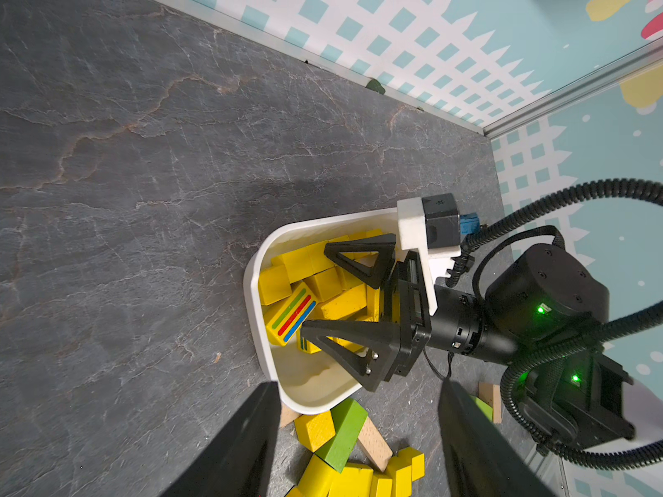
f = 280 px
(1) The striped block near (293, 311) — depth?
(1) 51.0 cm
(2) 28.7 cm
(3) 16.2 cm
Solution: (2)
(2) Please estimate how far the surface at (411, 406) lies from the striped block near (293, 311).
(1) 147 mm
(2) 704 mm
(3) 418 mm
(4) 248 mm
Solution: (4)
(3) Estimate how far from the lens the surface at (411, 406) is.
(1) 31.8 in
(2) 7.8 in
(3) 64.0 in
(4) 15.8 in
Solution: (4)
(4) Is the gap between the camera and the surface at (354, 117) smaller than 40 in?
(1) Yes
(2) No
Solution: (1)
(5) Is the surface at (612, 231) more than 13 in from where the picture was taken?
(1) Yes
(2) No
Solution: (1)
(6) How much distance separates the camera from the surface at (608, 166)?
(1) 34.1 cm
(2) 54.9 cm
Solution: (2)
